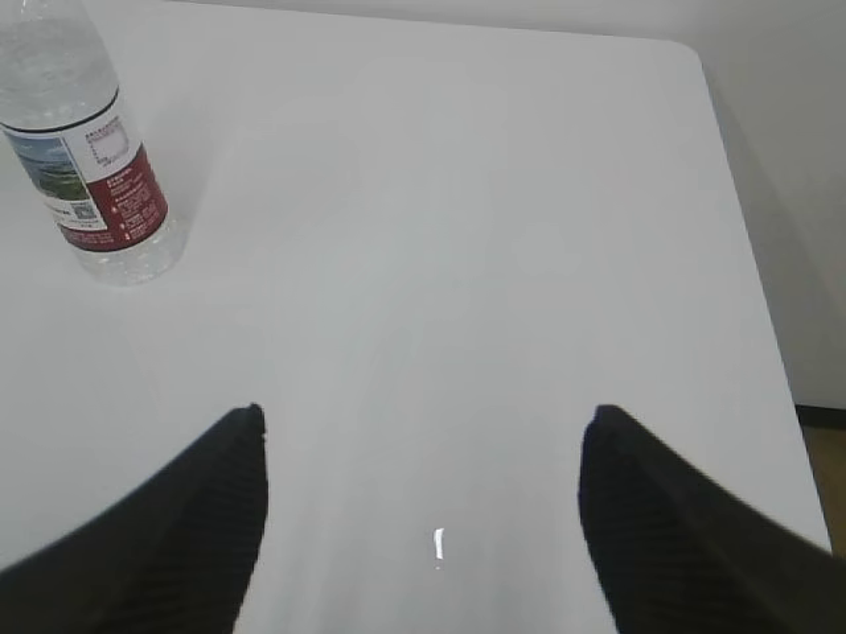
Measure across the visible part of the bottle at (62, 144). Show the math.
Physical size ≈ 5.7 cm
Edges: (22, 163), (127, 116)
Size in the image = √((127 - 22)² + (163 - 116)²) = 115 px
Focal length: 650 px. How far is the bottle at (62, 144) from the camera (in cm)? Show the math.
Depth = focal length · physical size / size in the image = 650 · 5.7 / 115 = 32.2 cm
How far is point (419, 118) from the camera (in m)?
0.530
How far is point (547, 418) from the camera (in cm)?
36.5
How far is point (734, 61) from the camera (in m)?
0.628
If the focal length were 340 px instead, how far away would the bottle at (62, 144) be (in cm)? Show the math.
Depth = focal length · physical size / size in the image = 340 · 5.7 / 115 = 16.9 cm
